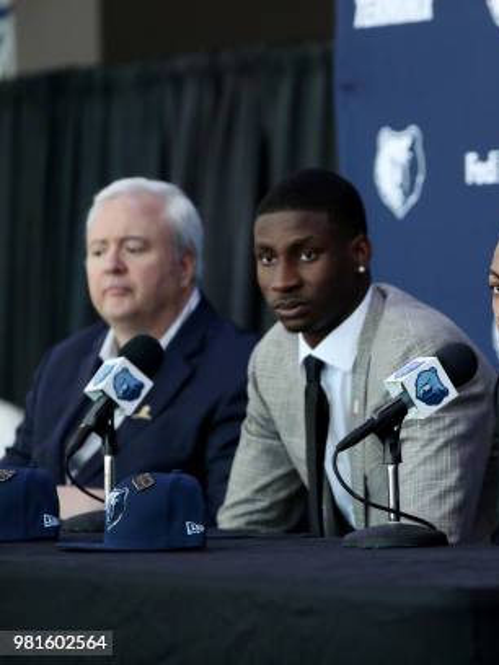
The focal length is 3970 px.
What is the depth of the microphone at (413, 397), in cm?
635.2
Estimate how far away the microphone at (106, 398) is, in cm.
719.1
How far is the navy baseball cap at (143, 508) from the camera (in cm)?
639.8
